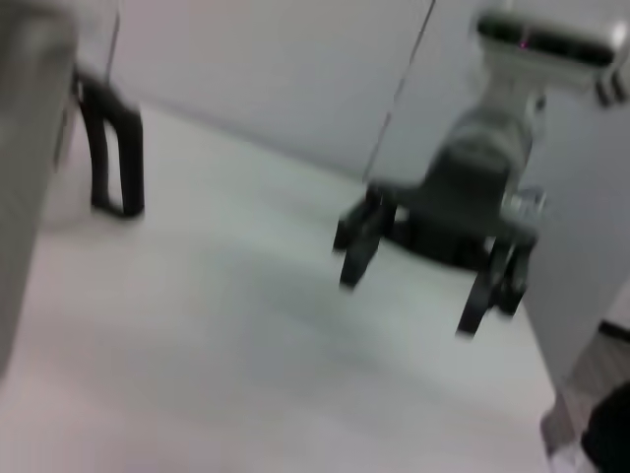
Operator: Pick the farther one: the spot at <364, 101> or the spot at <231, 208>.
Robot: spot at <364, 101>
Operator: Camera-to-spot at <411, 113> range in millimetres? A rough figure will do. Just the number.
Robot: 831
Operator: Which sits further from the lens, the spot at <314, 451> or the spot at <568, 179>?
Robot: spot at <568, 179>
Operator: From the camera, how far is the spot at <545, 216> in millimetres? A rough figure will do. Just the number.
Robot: 845
